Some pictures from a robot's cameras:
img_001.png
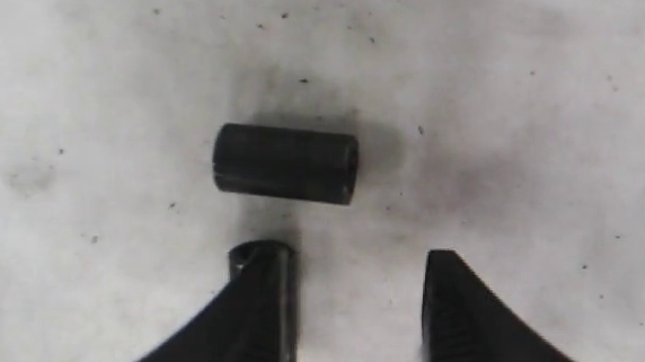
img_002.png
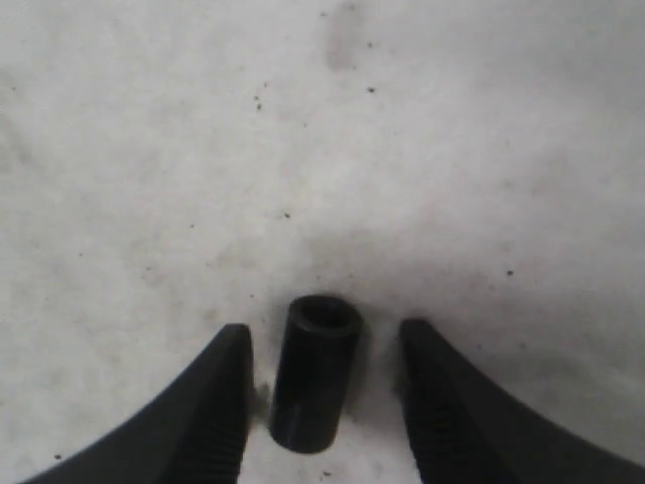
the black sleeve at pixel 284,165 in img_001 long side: 4 cm.
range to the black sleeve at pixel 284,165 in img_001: 14 cm.
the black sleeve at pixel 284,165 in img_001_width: 2 cm.
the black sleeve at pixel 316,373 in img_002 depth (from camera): 12 cm.
